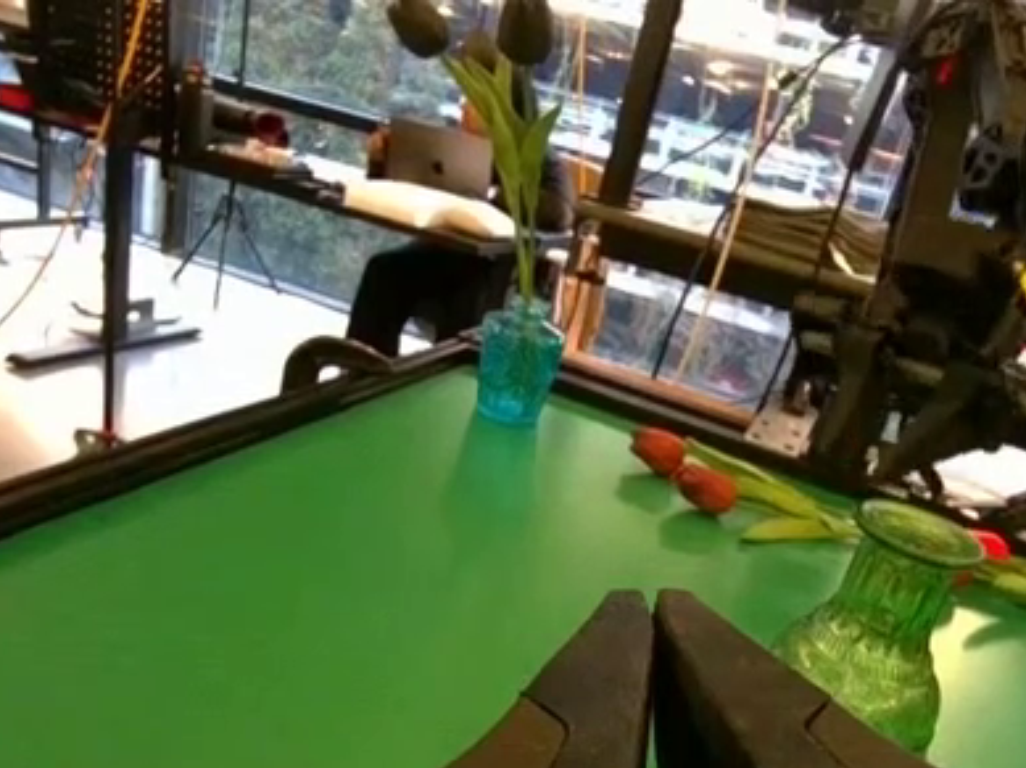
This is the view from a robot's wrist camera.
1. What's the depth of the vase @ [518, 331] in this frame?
0.711 m
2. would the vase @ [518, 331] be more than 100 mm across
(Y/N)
N
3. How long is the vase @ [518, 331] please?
0.102 m
